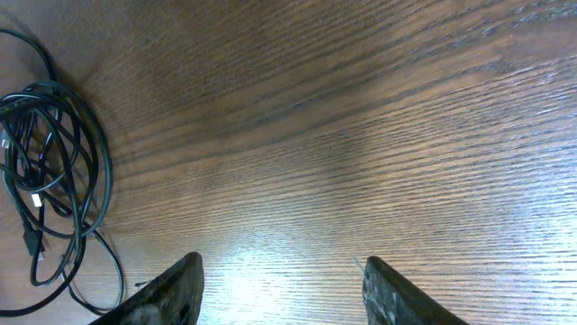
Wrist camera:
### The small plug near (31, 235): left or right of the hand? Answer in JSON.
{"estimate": "left"}

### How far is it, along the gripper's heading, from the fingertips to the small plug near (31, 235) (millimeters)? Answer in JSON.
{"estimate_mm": 157}

